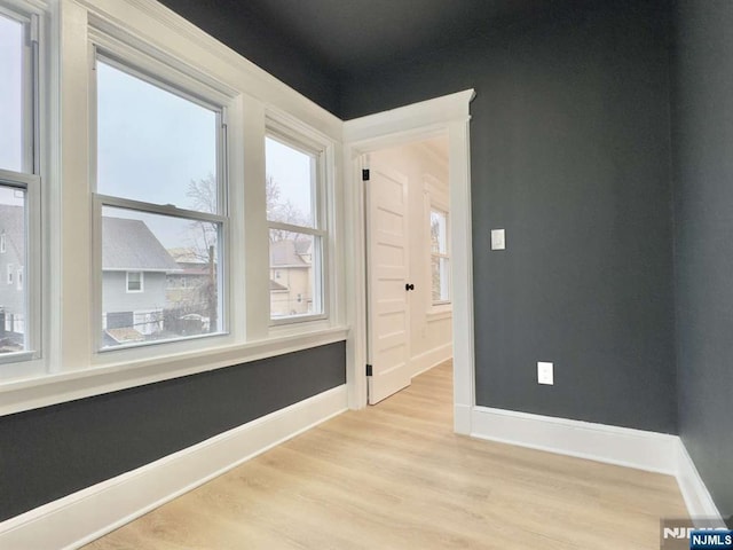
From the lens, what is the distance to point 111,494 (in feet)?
5.30

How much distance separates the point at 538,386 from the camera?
2.39 meters

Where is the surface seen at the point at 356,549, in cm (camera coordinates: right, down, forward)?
(-4, 103, 148)

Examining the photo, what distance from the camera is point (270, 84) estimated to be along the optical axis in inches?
97.2

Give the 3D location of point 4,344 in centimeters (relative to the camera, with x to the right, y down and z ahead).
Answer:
(-130, 25, 140)

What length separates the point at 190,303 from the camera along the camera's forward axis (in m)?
2.06

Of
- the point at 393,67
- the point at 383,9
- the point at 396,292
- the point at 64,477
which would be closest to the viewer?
the point at 64,477

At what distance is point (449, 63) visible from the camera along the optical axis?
8.89 ft

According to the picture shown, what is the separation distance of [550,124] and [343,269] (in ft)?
5.69

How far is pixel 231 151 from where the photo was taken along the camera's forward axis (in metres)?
2.26

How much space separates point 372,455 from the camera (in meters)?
2.27

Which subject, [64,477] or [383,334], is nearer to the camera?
[64,477]

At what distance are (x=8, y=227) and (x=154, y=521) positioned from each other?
51.4 inches

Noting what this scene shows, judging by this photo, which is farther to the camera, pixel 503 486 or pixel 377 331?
pixel 377 331

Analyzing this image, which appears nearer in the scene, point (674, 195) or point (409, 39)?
point (674, 195)

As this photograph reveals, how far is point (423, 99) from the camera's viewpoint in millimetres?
2797

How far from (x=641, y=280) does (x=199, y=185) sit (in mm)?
2458

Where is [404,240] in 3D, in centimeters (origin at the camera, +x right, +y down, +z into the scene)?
(39, -35, 395)

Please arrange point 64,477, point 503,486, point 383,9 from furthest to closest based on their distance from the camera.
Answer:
point 383,9, point 503,486, point 64,477

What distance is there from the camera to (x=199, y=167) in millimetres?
2141

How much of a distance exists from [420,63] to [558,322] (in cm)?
201

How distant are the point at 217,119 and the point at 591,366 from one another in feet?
8.44

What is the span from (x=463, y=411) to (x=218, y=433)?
4.97 ft
